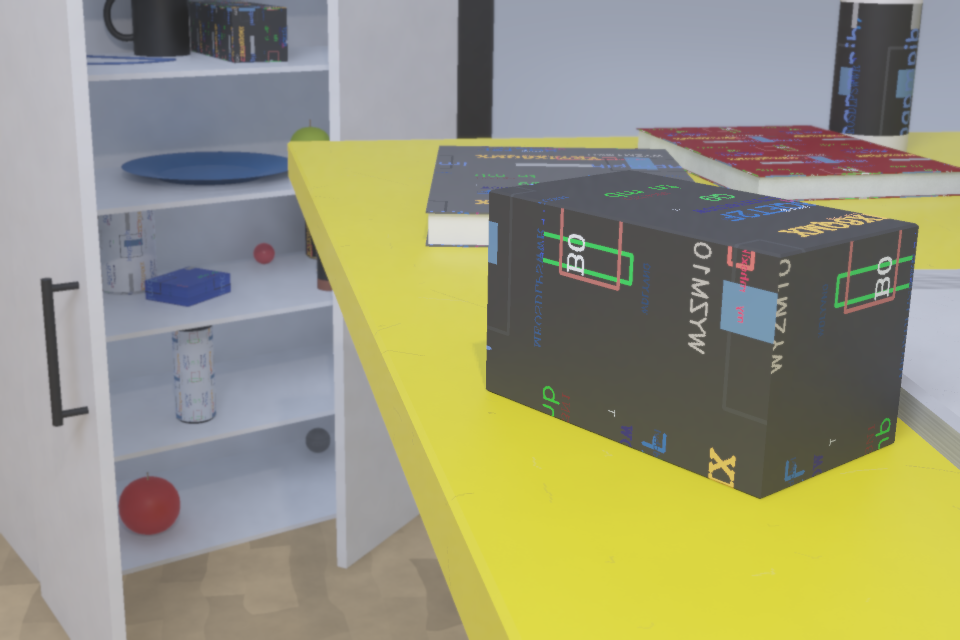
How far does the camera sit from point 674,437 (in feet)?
1.279

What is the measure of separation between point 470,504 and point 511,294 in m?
0.096

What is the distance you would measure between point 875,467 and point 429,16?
1.344 m

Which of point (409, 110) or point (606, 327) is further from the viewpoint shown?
point (409, 110)

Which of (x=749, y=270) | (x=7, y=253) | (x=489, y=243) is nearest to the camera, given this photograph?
(x=749, y=270)

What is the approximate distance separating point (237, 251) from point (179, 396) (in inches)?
12.31

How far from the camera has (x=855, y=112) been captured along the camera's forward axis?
3.252ft

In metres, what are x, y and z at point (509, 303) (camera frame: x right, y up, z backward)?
(0.010, 0.006, -0.437)

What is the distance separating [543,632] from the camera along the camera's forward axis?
0.296 m

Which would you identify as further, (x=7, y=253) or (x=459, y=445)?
(x=7, y=253)

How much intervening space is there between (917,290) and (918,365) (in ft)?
0.383

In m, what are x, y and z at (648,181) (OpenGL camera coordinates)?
(0.060, 0.049, -0.455)

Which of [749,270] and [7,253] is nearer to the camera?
[749,270]

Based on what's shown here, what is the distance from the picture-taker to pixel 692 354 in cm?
37.9

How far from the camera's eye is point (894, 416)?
408 mm

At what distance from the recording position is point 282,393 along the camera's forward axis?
1829mm

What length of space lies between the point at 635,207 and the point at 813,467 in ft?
0.320

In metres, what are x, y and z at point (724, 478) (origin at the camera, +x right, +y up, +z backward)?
(0.072, -0.047, -0.377)

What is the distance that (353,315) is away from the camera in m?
0.596

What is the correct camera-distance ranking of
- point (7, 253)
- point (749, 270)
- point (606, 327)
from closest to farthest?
point (749, 270), point (606, 327), point (7, 253)

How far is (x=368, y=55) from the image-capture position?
5.039 ft

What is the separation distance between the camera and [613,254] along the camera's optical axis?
0.396m

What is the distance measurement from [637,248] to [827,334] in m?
0.061
